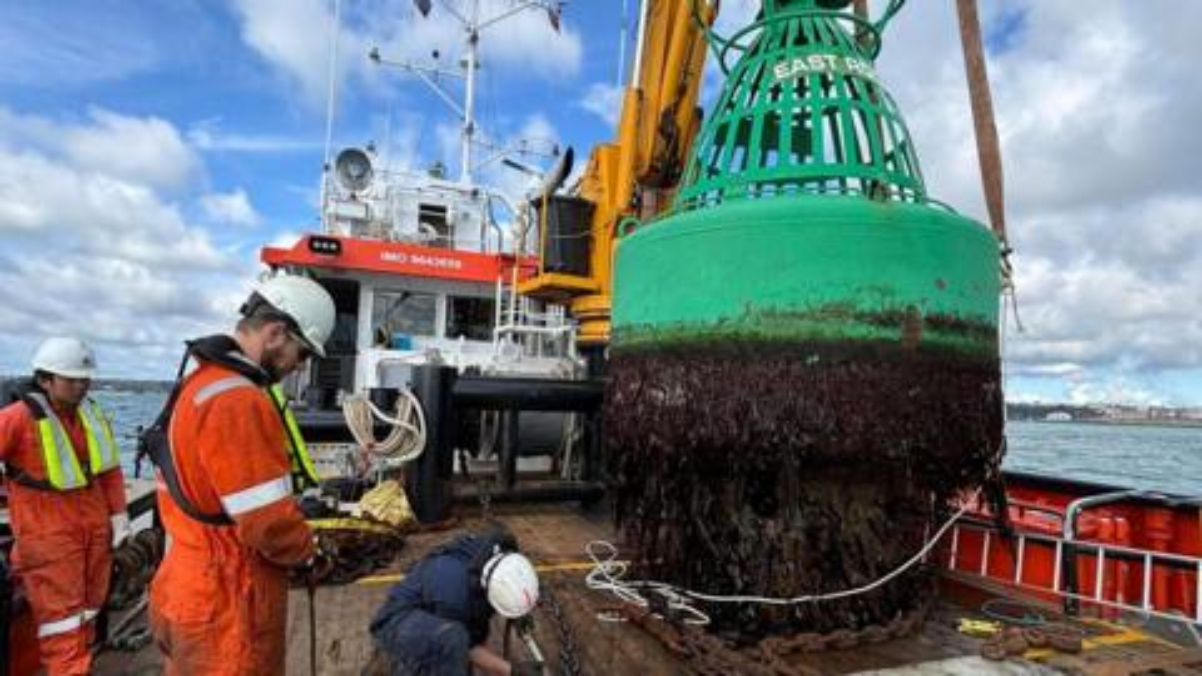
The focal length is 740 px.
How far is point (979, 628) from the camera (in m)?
3.625
